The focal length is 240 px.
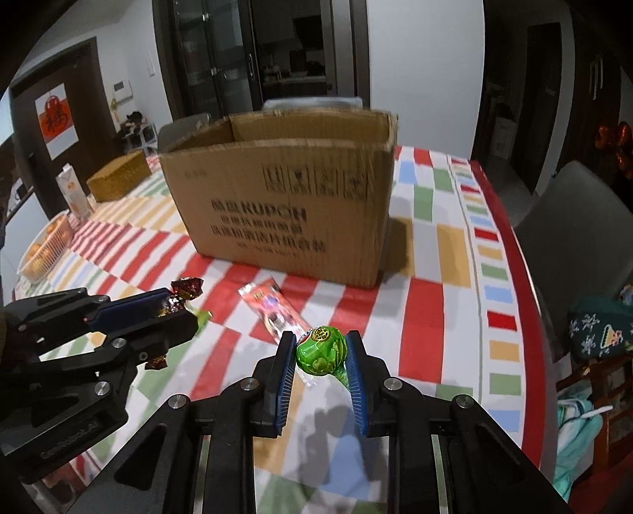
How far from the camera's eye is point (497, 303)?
0.22m

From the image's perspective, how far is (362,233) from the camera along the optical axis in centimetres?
19.5

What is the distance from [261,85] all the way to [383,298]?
5.500ft

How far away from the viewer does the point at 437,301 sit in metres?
0.24

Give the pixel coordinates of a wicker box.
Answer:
[119,176]

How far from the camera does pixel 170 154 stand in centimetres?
18.8

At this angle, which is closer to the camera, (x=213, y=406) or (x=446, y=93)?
(x=213, y=406)

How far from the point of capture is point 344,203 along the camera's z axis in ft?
0.58

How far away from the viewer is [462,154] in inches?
42.34

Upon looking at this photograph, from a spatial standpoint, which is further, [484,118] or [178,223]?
[484,118]

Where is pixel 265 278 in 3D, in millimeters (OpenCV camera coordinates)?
(-62, 7, 272)

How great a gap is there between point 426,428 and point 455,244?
291 mm

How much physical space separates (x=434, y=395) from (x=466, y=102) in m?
1.36

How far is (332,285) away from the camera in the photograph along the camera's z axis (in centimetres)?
26.0

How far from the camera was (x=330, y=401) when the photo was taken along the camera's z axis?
0.592 ft

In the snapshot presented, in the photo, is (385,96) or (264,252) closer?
(264,252)

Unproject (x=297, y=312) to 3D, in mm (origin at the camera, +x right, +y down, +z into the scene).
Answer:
(-23, 40, 241)

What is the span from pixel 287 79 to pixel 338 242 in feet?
11.73
